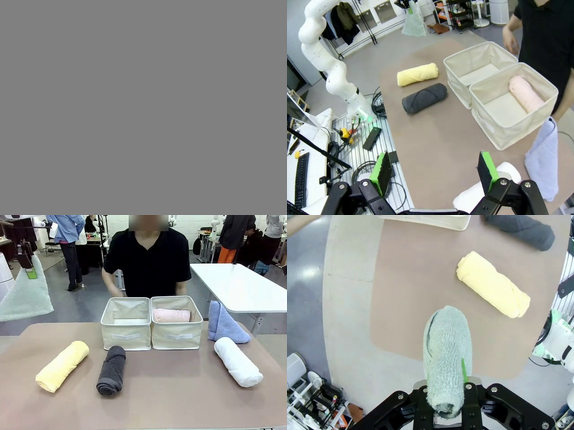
Prompt: depth of the teal towel at pixel (446, 354)
Response: 5.1 inches.

Prompt: Depth reading at pixel (464, 408)?
Response: 3.4 inches.

Prompt: How far from the camera would you say pixel (483, 290) is?
Response: 15.7 inches.

Prompt: For this image, determine the depth of pixel (407, 224).
Response: 16.3 inches.

Prompt: Relative to the camera, is pixel (317, 421) nearer than pixel (369, 409)? (Y/N)
Response: Y.

Prompt: Estimate how far from the lens pixel (323, 321) is.
Response: 65.4 inches.

Prompt: Pixel (349, 382) is how far from the camera?
Response: 78.2 inches.

Prompt: Find the distance between pixel (317, 421) and pixel (323, 321).
Response: 52.9 inches.

